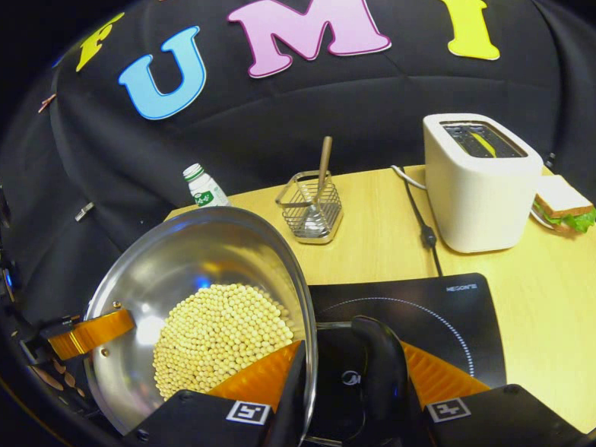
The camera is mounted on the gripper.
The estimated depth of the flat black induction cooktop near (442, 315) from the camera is 20.3 cm.
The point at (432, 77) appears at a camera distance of 46.4 cm.
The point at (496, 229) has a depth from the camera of 24.3 cm.
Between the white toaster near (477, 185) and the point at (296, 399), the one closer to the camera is the point at (296, 399).
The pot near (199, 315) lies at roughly 21.1 cm from the camera.
